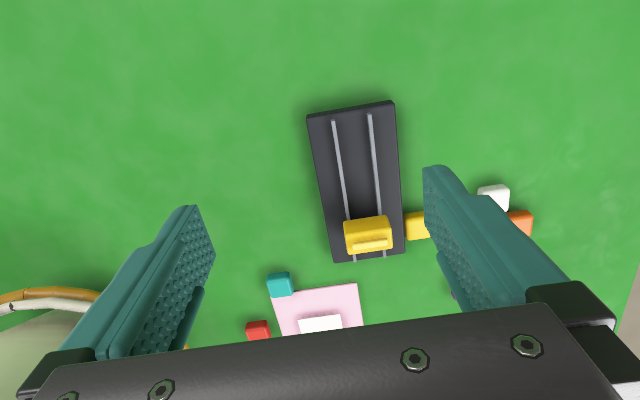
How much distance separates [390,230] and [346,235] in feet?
0.15

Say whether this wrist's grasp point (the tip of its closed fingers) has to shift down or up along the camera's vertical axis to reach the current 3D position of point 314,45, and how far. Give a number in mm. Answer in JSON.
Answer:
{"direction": "up", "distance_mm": 153}

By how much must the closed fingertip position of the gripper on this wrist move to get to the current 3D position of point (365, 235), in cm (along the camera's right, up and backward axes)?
(5.1, -3.1, -21.8)

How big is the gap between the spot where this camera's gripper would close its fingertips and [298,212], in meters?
0.27

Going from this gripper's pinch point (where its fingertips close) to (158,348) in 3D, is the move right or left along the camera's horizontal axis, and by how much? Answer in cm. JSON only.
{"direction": "left", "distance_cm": 4.5}

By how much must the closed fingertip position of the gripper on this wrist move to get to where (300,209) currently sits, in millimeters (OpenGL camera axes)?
(-20, -5, -266)

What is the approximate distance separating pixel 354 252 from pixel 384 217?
51 millimetres

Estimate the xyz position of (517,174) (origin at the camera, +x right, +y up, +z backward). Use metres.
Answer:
(0.226, 0.029, -0.402)

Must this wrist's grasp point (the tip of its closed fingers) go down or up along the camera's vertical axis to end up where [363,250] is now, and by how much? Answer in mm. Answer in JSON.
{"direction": "down", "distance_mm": 49}

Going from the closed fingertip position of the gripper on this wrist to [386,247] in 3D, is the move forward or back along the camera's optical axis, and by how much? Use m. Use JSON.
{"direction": "forward", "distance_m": 0.225}

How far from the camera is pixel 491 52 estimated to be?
0.34 metres

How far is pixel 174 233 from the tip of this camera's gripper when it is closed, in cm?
5.6

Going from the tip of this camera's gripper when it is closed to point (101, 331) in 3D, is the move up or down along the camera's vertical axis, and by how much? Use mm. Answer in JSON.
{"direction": "down", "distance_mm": 27}

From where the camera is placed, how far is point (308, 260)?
455 millimetres

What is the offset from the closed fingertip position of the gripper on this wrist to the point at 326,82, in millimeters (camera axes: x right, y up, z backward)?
(10, 123, -198)

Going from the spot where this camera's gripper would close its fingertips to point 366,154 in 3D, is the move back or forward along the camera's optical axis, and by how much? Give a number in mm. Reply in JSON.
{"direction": "forward", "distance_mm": 215}

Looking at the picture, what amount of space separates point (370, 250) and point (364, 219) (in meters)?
0.04

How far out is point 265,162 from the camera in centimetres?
39.1

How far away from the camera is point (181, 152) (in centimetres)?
38.4

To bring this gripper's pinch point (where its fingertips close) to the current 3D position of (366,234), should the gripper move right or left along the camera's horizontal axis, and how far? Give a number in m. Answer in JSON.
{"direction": "right", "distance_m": 0.052}
